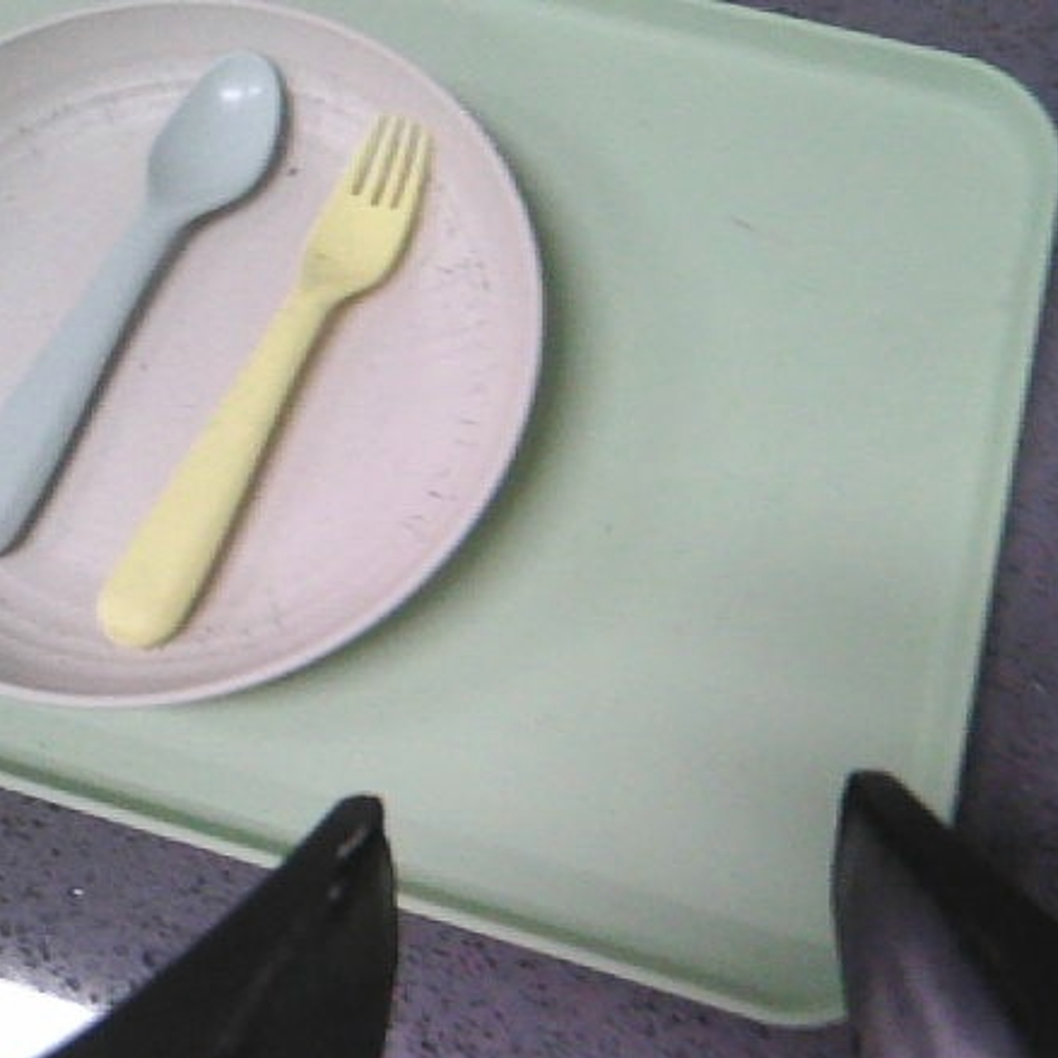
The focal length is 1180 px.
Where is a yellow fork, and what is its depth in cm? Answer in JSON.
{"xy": [355, 247], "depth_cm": 33.4}
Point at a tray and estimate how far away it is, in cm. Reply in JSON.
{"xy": [714, 601], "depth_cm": 31.0}
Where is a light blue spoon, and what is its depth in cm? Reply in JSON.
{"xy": [215, 145], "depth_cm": 34.1}
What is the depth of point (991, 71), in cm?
34.6
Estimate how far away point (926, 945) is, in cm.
8.8
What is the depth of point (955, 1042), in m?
0.083
